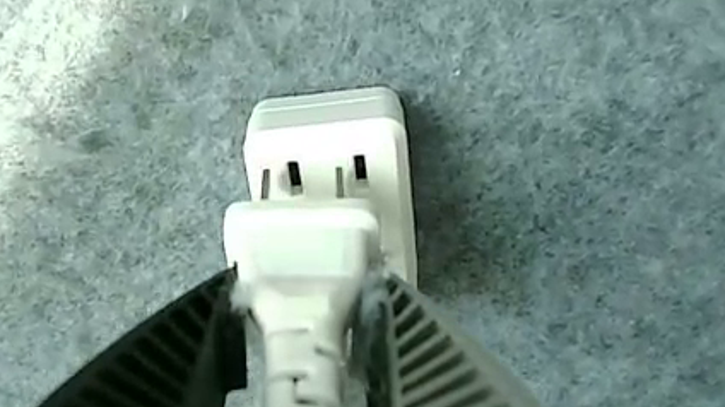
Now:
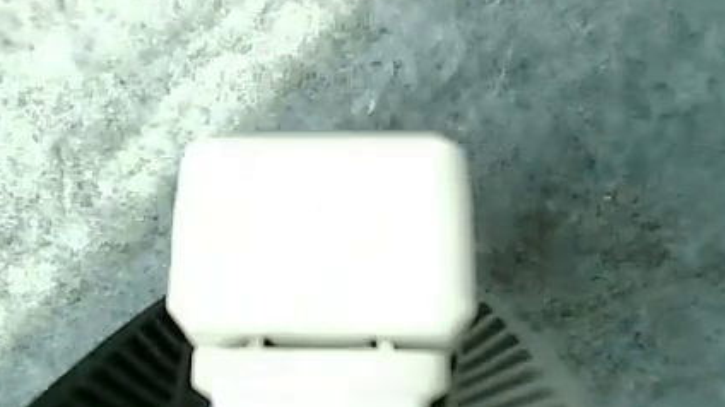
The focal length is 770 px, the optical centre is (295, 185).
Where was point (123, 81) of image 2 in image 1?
out of view
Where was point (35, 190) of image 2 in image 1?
out of view
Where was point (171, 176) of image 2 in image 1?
[26, 119]
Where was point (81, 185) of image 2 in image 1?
out of view
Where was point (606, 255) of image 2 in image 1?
[469, 139]
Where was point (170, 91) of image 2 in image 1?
[2, 35]
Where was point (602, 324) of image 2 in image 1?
[486, 212]
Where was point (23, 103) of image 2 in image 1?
out of view
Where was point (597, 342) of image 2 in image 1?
[487, 233]
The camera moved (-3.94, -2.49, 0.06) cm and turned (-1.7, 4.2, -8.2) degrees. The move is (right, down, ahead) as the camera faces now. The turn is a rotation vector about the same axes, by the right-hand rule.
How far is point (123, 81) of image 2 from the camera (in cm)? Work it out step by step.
In image 1: out of view, so can't triangulate
Estimated depth: about 14.4 cm
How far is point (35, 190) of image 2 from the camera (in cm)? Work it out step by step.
In image 1: out of view, so can't triangulate
Estimated depth: about 15.6 cm
